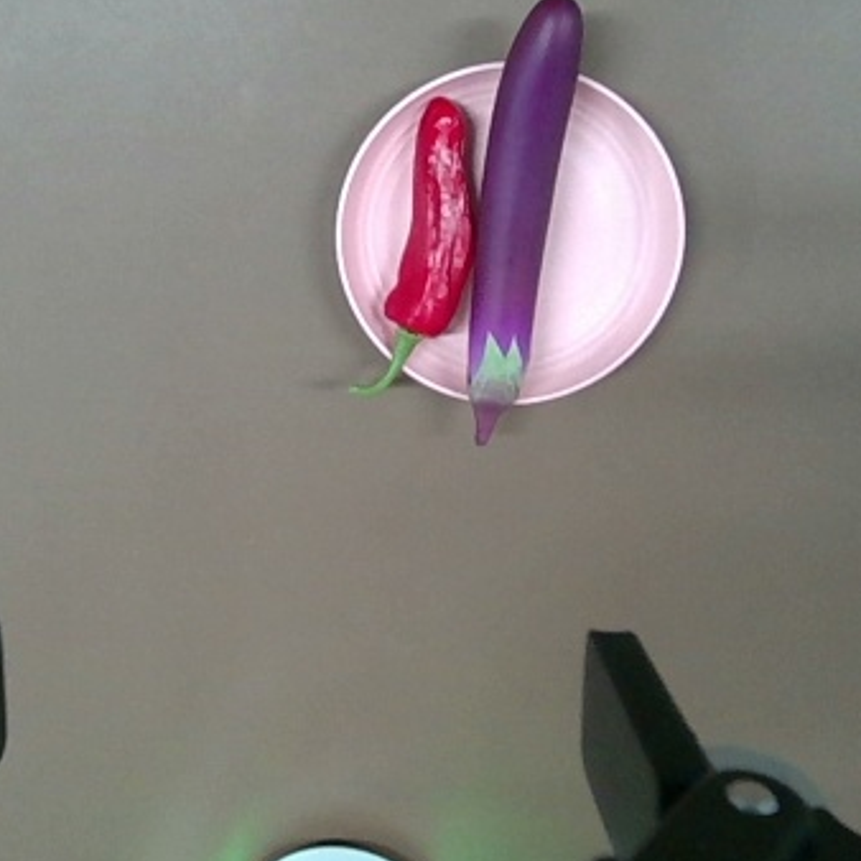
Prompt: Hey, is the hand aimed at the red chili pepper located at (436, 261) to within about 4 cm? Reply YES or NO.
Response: NO

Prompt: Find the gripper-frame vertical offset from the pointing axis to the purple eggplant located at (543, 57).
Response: up 16.4 cm

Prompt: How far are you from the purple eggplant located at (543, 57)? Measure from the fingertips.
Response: 40.2 cm

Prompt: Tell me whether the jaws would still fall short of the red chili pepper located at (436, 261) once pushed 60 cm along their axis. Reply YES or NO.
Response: NO

